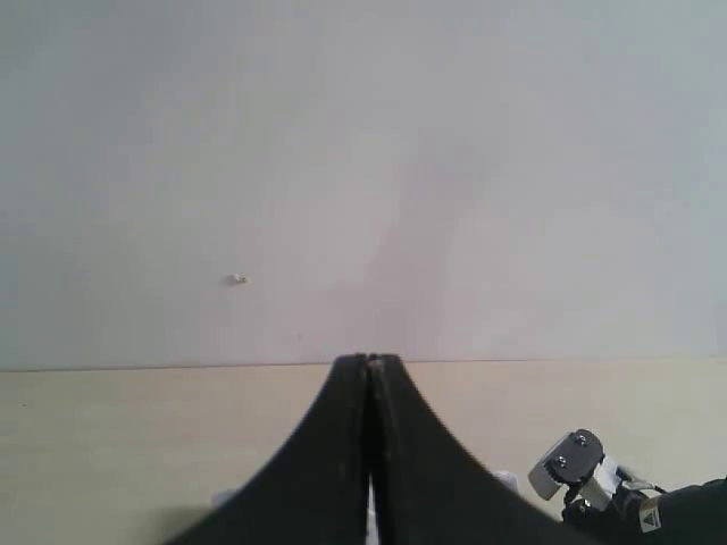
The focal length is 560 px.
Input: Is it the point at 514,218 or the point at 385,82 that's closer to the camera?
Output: point at 385,82
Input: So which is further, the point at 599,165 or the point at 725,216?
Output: point at 725,216
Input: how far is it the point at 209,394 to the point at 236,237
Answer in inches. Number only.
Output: 7.5
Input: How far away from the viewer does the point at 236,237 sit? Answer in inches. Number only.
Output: 21.6
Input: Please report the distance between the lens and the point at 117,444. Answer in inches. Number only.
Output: 21.2
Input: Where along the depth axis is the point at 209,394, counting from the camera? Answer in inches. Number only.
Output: 24.3
